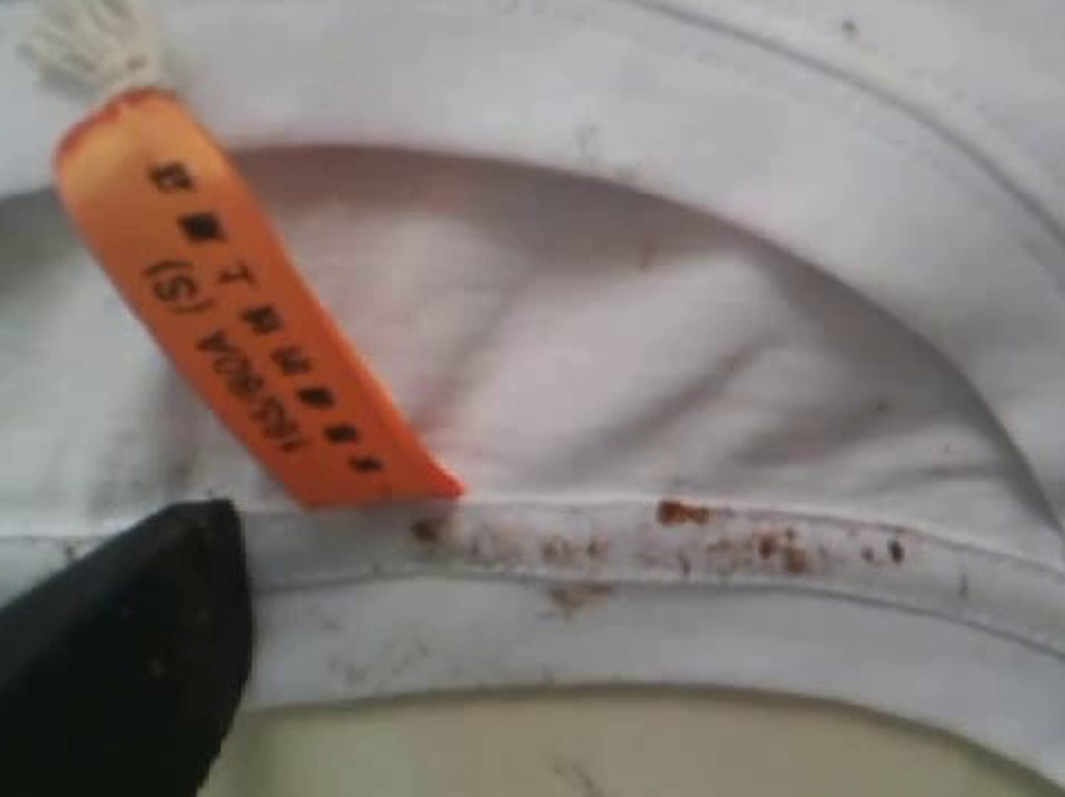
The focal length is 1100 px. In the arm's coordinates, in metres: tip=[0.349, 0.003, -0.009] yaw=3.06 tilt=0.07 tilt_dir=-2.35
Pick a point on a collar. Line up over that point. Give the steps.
Collar: at (703, 575)
Where the gripper would land: (689, 565)
Offset right in the image ≈ 0.002 m
Offset up in the image ≈ -0.001 m
Image right, in the arm's axes = (cos(yaw), sin(yaw)) = (cos(3.06), sin(3.06)) = (-0.997, 0.082)
Image up, in the arm's axes = (-sin(yaw), cos(yaw)) = (-0.082, -0.997)
Move = offset right × image right + offset up × image up = 0.002 × (-0.997, 0.082) + (-0.001) × (-0.082, -0.997) = (-0.002, 0.001) m
Goal = tip + move = (0.349, 0.003) + (-0.002, 0.001) = (0.347, 0.004) m
Length of the move = √((-0.002)² + 0.001²) = 0.002 m
Already lined up (within 0.02 m)? 0.002 < 0.02, so yes
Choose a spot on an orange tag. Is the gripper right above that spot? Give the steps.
Orange tag: at (239, 305)
Where the gripper would land: (689, 565)
Offset right in the image ≈ -0.042 m
Offset up in the image ≈ 0.035 m
Image right, in the arm's axes = (cos(yaw), sin(yaw)) = (cos(3.06), sin(3.06)) = (-0.997, 0.082)
Image up, in the arm's axes = (-sin(yaw), cos(yaw)) = (-0.082, -0.997)
Move = offset right × image right + offset up × image up = -0.042 × (-0.997, 0.082) + 0.035 × (-0.082, -0.997) = (0.039, -0.038) m
Goal = tip + move = (0.349, 0.003) + (0.039, -0.038) = (0.388, -0.035) m
Length of the move = √(0.039² + (-0.038)²) = 0.054 m
Lined up (within 0.02 m)? 0.054 ≥ 0.02, so no
